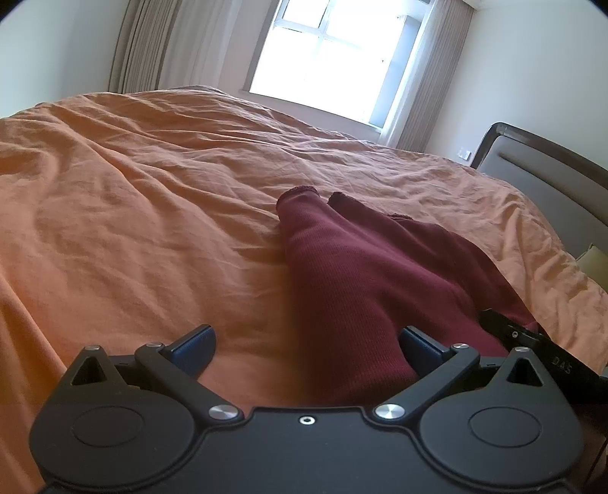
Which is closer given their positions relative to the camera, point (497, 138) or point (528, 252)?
point (528, 252)

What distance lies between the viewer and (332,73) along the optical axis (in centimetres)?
280.6

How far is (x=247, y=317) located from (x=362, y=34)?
3.689 m

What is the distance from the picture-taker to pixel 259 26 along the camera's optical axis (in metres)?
1.921

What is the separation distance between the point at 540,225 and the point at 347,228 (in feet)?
2.523

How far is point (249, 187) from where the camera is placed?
320 mm

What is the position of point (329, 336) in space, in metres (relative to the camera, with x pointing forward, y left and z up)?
(0.139, -0.011, -0.036)

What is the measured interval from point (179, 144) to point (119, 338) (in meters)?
0.379

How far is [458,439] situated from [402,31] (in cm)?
373.7

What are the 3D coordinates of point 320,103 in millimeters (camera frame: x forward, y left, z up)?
(2979, -146, 1893)

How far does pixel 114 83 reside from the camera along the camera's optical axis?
182.4cm

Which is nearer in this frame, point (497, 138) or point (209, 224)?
point (209, 224)

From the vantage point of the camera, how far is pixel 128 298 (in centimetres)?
13.7

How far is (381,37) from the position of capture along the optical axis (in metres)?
2.528

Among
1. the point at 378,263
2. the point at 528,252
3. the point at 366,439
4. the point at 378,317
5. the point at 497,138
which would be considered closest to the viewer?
the point at 366,439

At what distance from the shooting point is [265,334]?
0.158 meters

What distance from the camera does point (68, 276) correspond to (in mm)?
126

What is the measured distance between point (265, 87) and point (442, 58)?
1.898m

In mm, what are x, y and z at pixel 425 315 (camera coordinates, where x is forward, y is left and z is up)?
(164, -72, -32)

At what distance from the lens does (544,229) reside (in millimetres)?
614

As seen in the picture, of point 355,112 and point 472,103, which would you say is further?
point 355,112

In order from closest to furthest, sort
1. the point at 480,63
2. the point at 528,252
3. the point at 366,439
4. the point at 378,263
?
the point at 366,439 → the point at 378,263 → the point at 528,252 → the point at 480,63

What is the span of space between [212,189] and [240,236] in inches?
3.34
